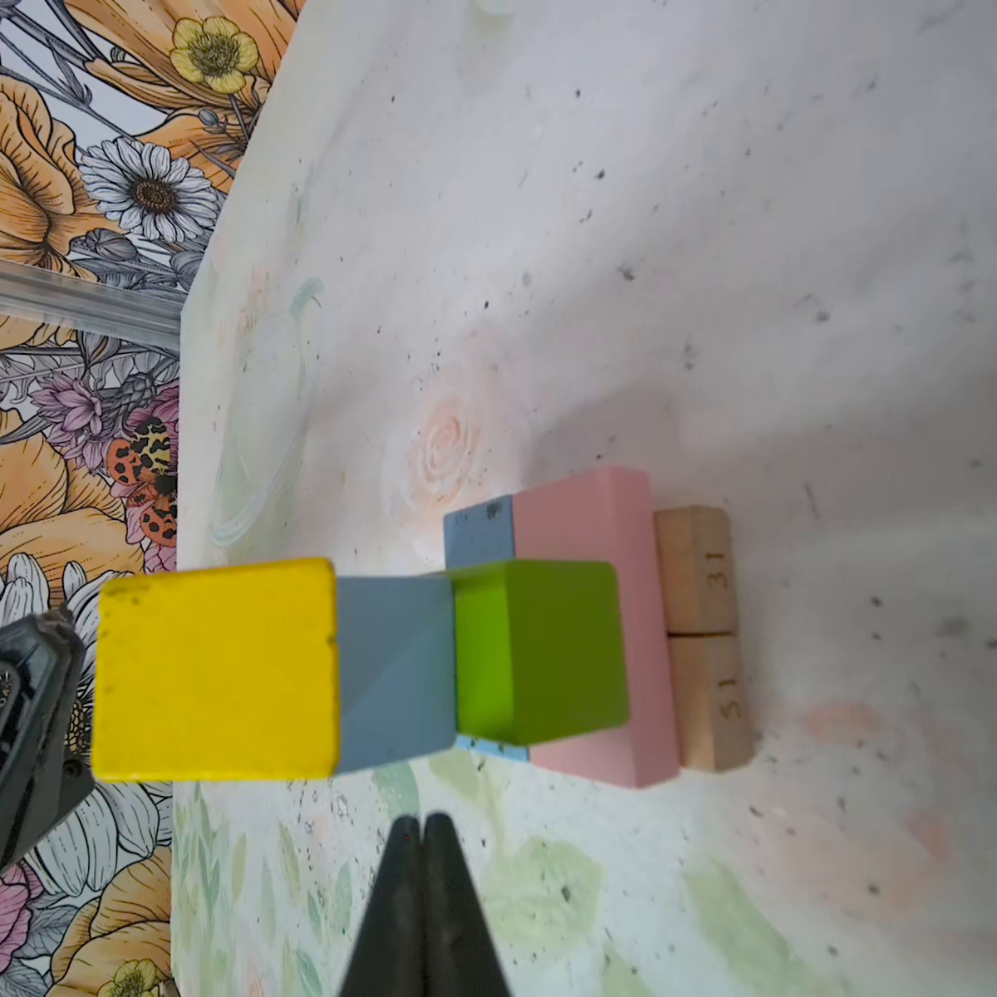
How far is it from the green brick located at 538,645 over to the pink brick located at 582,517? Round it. 0.03m.
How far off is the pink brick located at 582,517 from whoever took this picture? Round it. 0.12m.
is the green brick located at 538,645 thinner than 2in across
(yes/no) Yes.
